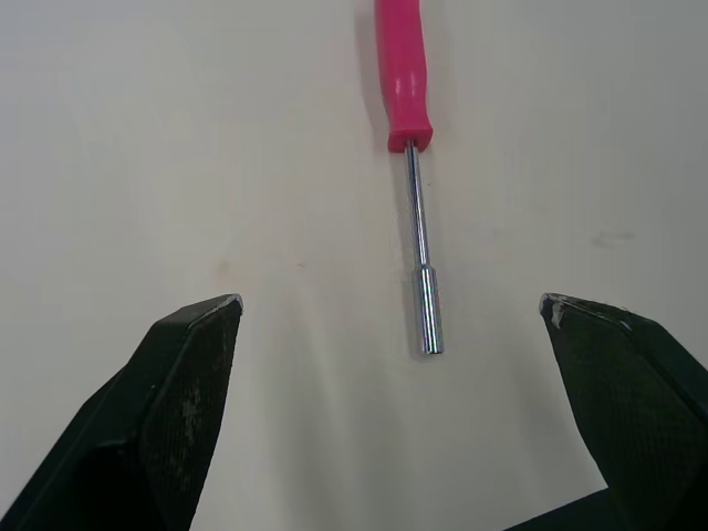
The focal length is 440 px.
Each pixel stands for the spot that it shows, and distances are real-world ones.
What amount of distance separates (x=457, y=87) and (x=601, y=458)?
0.539ft

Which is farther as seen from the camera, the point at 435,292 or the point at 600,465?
the point at 435,292

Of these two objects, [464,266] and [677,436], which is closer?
[677,436]

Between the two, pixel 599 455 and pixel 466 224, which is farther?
pixel 466 224

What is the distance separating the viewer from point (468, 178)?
181 millimetres

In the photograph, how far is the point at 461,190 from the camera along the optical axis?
0.180m

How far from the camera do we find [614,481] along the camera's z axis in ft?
0.243

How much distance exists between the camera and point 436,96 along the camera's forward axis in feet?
0.638

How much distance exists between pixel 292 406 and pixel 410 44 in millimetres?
158

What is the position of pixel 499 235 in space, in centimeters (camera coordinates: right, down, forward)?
(5.7, -1.3, 17.4)

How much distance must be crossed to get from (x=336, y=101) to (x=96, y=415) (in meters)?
0.168

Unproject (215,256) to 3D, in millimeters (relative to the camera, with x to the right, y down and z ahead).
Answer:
(-57, -5, 174)

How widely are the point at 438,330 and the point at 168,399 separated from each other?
0.119 m

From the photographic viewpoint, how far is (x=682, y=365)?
6.5 centimetres

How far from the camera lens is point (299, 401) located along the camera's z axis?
0.520ft

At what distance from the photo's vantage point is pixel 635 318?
76 mm

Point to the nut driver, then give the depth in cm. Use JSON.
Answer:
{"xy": [418, 221], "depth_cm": 17.9}

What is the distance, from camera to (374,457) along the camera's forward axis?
15.3 cm
